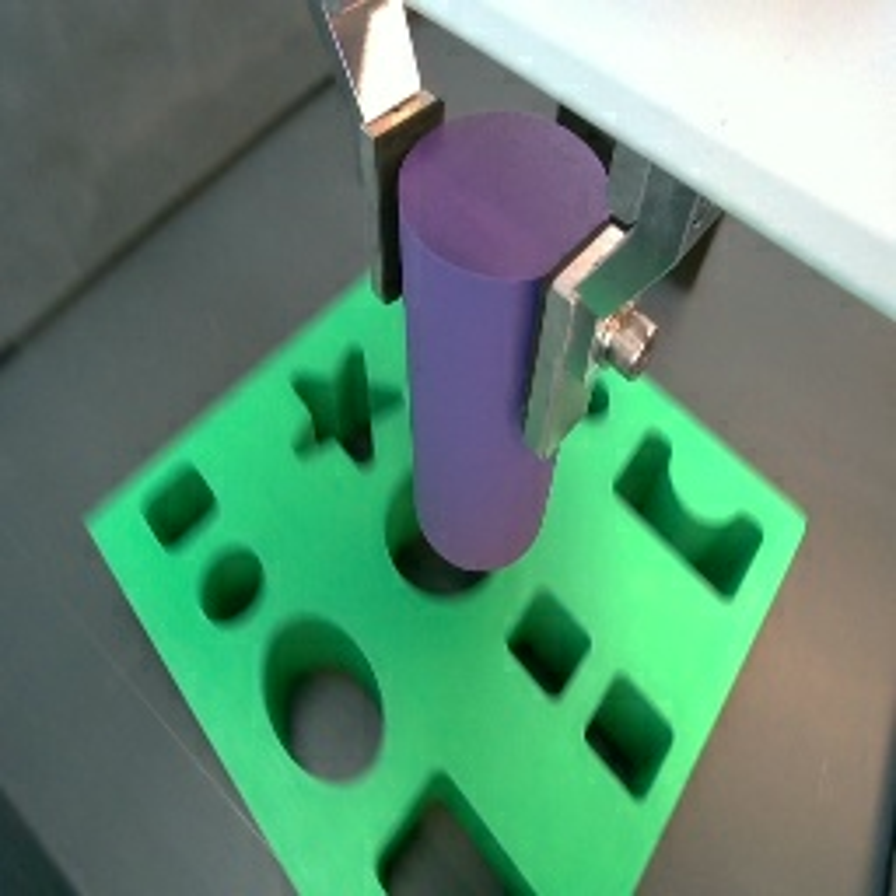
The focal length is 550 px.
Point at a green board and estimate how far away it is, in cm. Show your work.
Location: (561, 705)
Edges: (133, 478), (700, 744)
Size in the image = sqrt((700 - 133)**2 + (744 - 478)**2) = 626 px
Actual size ~ 25.3 cm
Distance = focal length * actual size / size in the image = 550 * 25.3 / 626 = 22.2 cm
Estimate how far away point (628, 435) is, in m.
0.266
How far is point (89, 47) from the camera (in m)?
0.358
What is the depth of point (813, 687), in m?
0.267
